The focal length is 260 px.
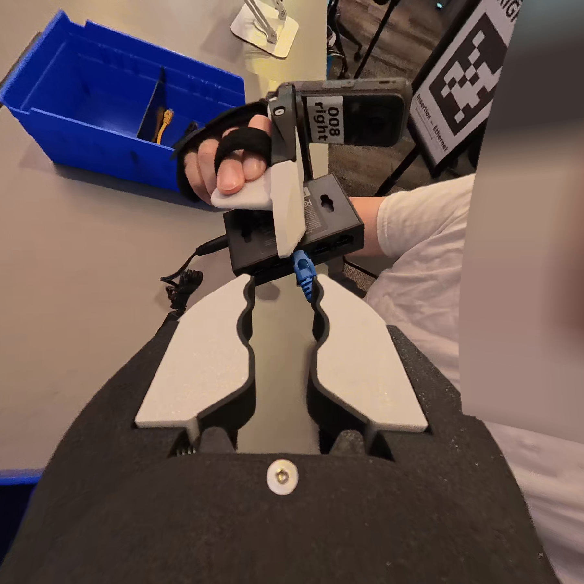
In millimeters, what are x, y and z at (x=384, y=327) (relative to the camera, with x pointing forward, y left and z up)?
(94, -33, -13)

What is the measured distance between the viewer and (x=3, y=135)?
399 millimetres

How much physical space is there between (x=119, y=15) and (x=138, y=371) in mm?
924

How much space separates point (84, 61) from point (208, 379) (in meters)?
0.642

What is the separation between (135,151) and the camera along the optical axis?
1.222 feet

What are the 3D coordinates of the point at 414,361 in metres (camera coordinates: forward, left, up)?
(0.080, -0.037, -0.022)

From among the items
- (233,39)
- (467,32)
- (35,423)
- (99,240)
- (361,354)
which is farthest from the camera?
(233,39)

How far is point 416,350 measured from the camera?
85mm

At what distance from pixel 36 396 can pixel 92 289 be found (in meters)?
0.142

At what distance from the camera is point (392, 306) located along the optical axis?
0.419 m

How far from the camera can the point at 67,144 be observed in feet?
1.208

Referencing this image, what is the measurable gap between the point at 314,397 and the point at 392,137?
225 mm

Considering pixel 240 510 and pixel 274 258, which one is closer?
pixel 240 510

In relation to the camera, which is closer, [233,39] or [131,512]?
[131,512]

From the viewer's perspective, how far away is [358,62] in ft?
7.371

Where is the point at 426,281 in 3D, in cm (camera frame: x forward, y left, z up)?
(37.3, -18.9, 1.4)

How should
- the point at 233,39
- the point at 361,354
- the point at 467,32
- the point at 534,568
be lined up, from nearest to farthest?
the point at 534,568
the point at 361,354
the point at 467,32
the point at 233,39

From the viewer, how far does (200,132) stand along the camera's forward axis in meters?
0.201

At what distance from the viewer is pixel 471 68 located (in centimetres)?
58.2

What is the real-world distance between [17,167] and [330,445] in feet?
2.078

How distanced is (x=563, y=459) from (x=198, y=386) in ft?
1.104

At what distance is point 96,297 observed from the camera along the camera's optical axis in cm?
36.0

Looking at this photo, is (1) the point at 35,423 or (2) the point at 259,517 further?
(1) the point at 35,423
